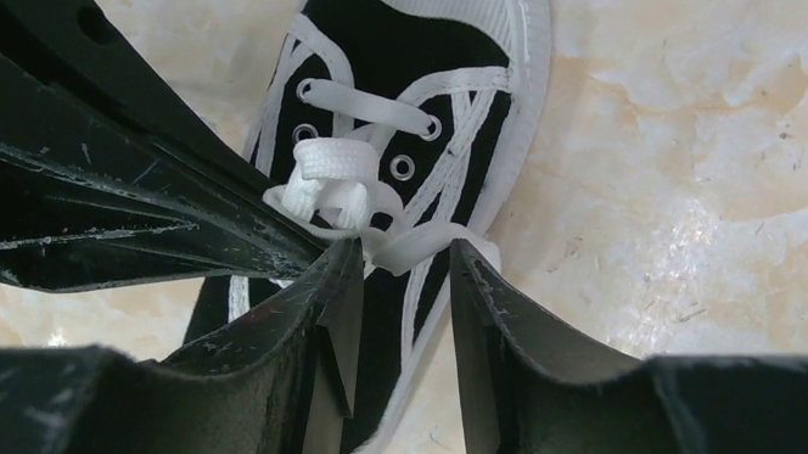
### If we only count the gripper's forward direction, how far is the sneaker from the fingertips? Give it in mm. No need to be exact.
~53 millimetres.

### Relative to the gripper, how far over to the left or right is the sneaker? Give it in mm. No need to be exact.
Right by 1 millimetre.

